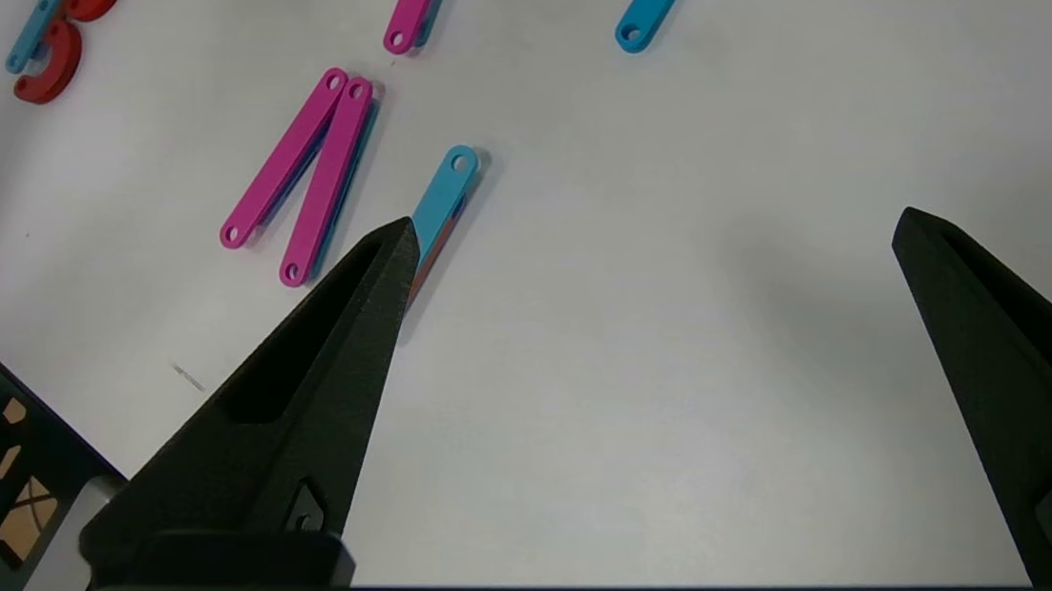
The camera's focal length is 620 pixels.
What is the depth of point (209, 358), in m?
0.379
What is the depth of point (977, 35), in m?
0.274
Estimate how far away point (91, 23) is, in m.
0.487
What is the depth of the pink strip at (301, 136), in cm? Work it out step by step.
Physical size ≈ 12.9 cm
Opposite edges: (226, 248), (344, 73)
Size in the image = √((344 − 226)² + (248 − 73)²) = 211 px
Depth = focal length × physical size ÷ size in the image = 620 × 12.9 ÷ 211 = 37.9 cm
